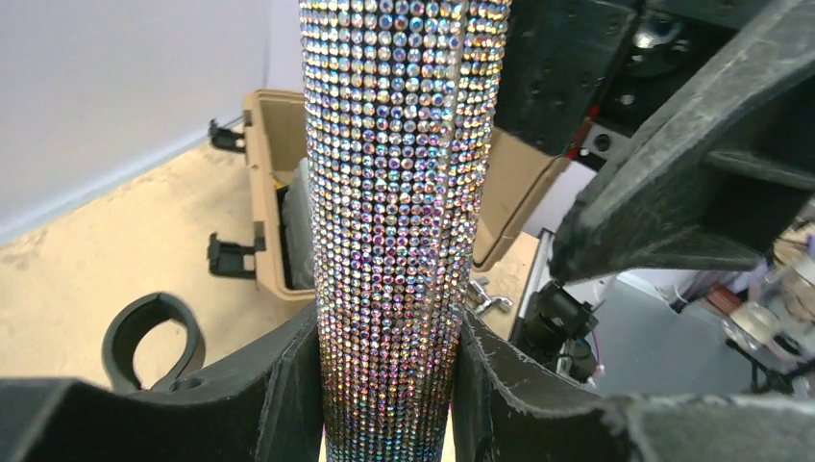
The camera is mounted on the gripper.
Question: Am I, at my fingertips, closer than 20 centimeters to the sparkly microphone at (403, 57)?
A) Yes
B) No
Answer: A

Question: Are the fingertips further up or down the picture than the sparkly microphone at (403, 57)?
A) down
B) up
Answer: A

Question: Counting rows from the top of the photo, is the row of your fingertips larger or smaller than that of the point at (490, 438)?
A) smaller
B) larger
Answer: A

